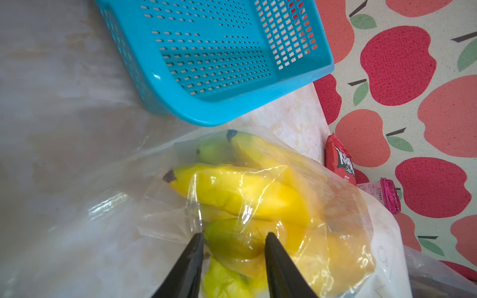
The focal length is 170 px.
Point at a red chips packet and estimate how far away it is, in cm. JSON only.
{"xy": [338, 163], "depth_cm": 43.6}
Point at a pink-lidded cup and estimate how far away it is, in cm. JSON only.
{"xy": [381, 188], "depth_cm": 45.3}
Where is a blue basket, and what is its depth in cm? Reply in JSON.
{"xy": [214, 57], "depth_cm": 24.8}
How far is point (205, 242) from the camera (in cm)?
10.1
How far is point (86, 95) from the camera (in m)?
0.142
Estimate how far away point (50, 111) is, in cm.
12.6
